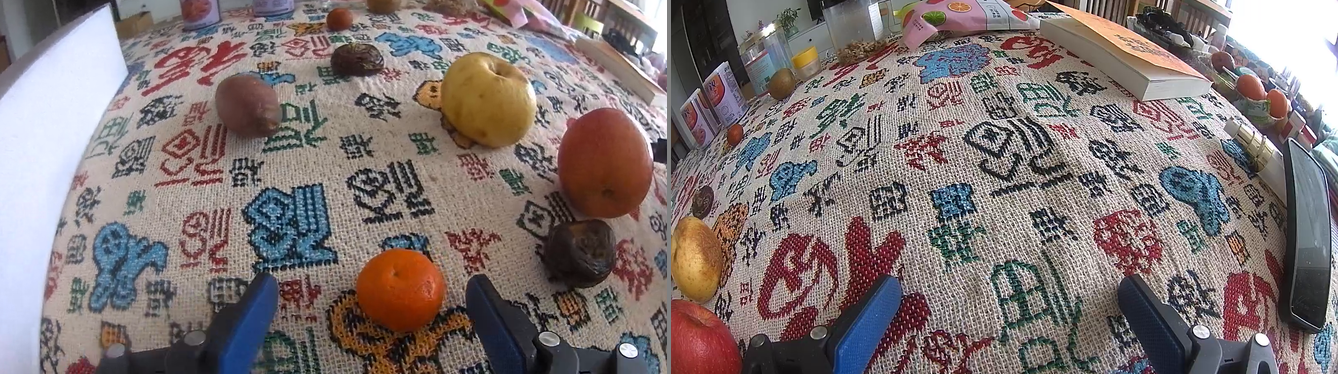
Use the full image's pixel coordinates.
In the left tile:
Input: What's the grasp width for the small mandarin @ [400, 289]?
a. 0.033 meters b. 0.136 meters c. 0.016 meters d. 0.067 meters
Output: a.
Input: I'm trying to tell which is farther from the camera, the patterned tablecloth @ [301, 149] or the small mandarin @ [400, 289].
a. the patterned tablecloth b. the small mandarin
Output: a.
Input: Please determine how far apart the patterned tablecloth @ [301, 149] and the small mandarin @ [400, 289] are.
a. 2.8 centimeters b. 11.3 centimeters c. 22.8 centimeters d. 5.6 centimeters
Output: b.
